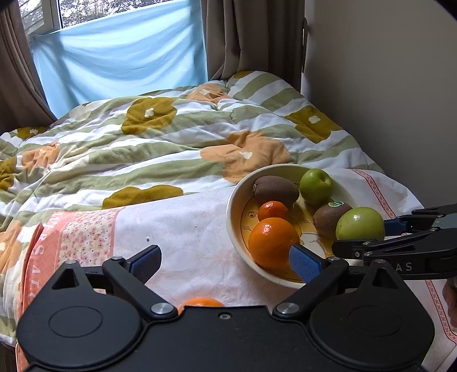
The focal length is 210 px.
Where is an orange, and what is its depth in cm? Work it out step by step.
Location: (272, 238)
Opposite edges: (262, 267), (282, 218)
Apparent span = √((282 - 262)² + (267 - 218)²) = 53 px
True span ≈ 5.8 cm
Distance from the camera = focal length × true span / apparent span = 210 × 5.8 / 53 = 23.0 cm
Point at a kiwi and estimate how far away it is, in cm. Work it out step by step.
Location: (268, 187)
Opposite edges: (252, 189), (299, 192)
Apparent span = √((299 - 252)² + (192 - 189)²) = 47 px
True span ≈ 6.8 cm
Distance from the camera = focal length × true span / apparent span = 210 × 6.8 / 47 = 30.4 cm
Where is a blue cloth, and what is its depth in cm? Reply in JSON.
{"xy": [135, 52], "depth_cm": 102.9}
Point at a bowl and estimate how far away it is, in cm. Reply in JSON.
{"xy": [242, 219], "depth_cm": 29.5}
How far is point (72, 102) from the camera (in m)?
1.096
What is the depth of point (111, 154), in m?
0.685
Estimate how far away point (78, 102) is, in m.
1.112
